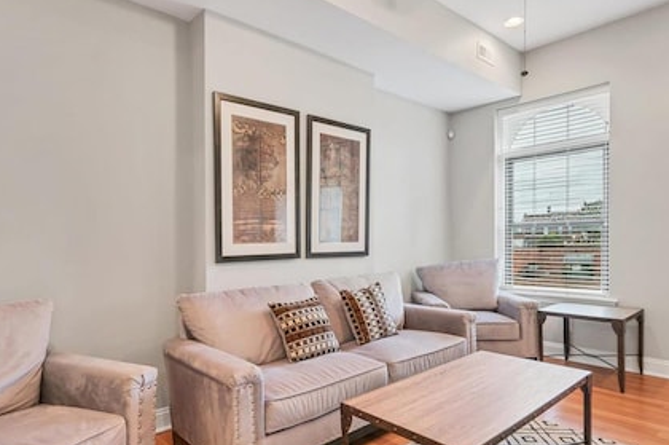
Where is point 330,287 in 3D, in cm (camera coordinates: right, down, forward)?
(-4, 50, 320)

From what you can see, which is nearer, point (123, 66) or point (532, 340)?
point (123, 66)

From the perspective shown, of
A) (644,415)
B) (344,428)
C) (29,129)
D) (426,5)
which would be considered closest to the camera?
(344,428)

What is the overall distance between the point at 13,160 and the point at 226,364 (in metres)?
1.60

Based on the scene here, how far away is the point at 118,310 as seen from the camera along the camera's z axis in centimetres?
258

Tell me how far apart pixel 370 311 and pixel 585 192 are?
8.48 ft

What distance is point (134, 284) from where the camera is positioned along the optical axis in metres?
2.65

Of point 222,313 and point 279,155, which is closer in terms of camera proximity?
point 222,313

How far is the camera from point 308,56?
3.39 m

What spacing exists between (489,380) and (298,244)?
1698 millimetres

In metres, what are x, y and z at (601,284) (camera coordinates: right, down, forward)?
(2.50, 0.60, 4.07)

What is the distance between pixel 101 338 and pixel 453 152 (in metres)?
4.18

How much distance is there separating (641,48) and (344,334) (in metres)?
3.53

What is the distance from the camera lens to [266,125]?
308 cm

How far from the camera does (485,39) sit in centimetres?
407

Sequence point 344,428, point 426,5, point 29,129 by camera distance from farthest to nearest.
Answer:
point 426,5, point 29,129, point 344,428

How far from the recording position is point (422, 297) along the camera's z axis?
413cm

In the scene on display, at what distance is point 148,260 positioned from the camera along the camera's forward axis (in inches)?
107

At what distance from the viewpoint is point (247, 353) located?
8.17 ft

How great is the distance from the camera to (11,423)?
5.51ft

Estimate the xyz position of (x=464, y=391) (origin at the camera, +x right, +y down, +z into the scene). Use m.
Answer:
(0.61, 0.80, 1.99)

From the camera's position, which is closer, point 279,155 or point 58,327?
point 58,327

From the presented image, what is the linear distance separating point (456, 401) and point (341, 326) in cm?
131
